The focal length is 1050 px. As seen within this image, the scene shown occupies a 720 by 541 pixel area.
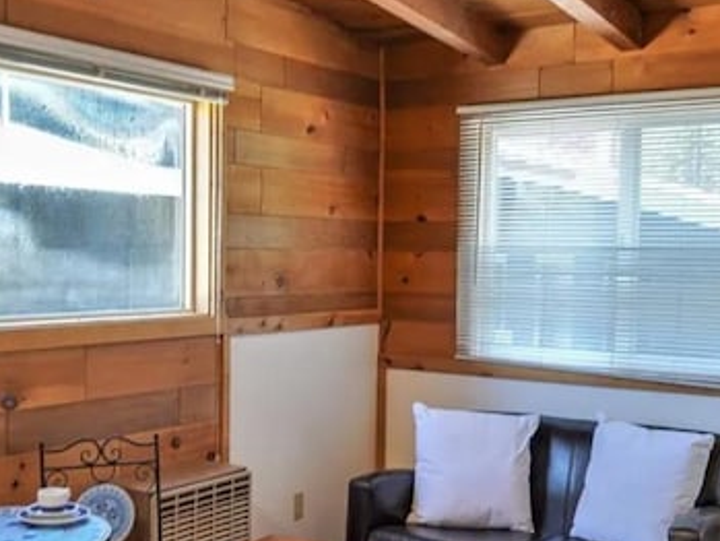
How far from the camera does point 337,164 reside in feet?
15.1

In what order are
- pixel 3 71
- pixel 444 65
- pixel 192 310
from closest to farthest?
pixel 3 71
pixel 192 310
pixel 444 65

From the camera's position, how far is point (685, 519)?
3513mm

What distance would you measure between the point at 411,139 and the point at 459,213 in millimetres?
423

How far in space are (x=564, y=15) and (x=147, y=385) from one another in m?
2.26

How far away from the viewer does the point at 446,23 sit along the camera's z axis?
4141 millimetres

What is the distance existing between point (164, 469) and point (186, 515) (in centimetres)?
26

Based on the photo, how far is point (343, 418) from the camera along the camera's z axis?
15.3ft

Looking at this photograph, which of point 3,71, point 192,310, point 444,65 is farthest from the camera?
point 444,65

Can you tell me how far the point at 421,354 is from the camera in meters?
4.83

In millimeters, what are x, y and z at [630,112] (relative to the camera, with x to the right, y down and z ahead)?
(1079, -629, 4288)

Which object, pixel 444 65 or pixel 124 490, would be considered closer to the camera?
pixel 124 490

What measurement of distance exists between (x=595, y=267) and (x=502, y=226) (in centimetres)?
45

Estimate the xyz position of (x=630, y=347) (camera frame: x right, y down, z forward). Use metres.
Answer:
(1.10, 0.32, 4.31)

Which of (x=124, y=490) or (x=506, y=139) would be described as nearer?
(x=124, y=490)

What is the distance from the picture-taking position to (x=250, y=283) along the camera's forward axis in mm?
4122

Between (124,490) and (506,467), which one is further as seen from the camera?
(506,467)

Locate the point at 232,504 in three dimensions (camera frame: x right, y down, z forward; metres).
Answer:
(-0.45, 0.83, 3.68)

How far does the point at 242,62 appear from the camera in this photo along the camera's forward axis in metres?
4.06

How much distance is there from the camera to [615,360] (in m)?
4.33

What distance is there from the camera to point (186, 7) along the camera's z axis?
12.4ft

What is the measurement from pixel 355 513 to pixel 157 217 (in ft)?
4.44

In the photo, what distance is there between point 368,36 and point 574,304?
1492 mm
